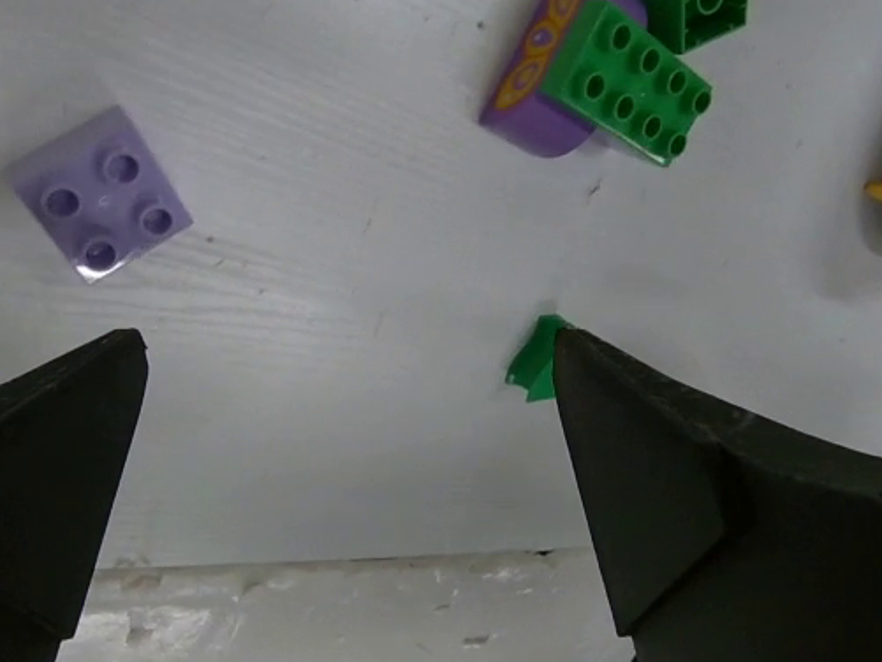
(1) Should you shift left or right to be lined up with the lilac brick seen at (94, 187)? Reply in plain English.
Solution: To grasp the lilac brick seen at (94, 187), the jaws have to slide left.
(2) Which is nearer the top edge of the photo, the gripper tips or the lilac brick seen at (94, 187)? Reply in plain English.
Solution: The lilac brick seen at (94, 187) is nearer the top of the photo than the gripper tips.
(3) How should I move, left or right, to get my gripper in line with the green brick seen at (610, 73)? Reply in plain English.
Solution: Relative to the gripper, the green brick seen at (610, 73) is on the right.
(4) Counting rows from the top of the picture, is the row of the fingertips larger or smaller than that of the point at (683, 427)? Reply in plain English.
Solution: The row number is smaller for the fingertips.
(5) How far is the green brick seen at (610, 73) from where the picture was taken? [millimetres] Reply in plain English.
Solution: From where the picture was taken, the green brick seen at (610, 73) is about 211 mm away.
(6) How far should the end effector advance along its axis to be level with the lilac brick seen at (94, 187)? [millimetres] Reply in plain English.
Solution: Measured along the approach axis, the fingertips are short of the lilac brick seen at (94, 187) by 35 mm.
